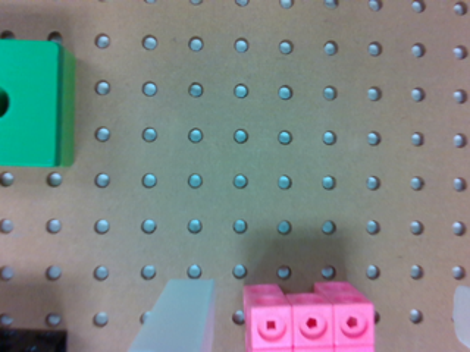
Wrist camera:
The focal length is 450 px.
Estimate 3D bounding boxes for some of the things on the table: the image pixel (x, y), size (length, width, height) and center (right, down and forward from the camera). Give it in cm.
pink plastic block: [250, 289]; [1.9, 0.3, 1.9]; [1.4, 6.1, 24.3] cm

